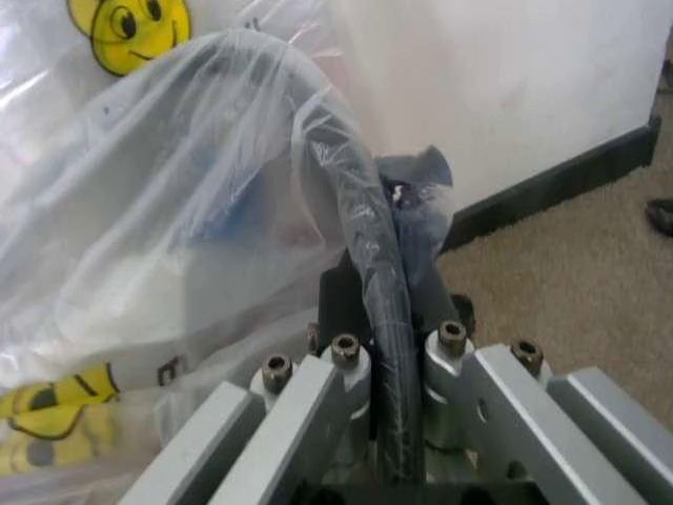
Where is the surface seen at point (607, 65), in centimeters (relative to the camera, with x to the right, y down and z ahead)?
(31.3, -16.1, 38.3)

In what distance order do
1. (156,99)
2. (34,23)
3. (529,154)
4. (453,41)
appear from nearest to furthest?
(156,99) → (34,23) → (453,41) → (529,154)

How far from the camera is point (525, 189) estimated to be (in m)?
0.455

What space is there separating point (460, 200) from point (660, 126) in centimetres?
26.9

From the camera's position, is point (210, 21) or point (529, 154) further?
point (529, 154)

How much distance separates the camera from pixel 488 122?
0.403 meters

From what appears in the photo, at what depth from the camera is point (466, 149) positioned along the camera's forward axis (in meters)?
0.419

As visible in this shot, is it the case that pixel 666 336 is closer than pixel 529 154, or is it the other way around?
pixel 666 336

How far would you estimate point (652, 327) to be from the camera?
0.366 meters

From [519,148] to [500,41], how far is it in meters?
0.117

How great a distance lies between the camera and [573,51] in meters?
0.369

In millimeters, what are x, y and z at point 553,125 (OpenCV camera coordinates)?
(273, -119, 415)

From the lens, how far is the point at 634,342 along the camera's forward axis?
1.201ft

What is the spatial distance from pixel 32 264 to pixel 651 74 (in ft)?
1.947

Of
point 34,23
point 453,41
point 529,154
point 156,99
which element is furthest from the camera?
point 529,154

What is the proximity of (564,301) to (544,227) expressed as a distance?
88 millimetres

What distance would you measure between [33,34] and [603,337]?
0.595m

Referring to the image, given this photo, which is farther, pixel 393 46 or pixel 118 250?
pixel 393 46

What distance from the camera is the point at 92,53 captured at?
0.294 m

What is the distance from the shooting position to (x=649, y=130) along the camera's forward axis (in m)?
0.436

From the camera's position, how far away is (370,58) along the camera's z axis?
0.347 meters

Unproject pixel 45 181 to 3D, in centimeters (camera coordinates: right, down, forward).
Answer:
(-14.0, -2.7, 16.5)
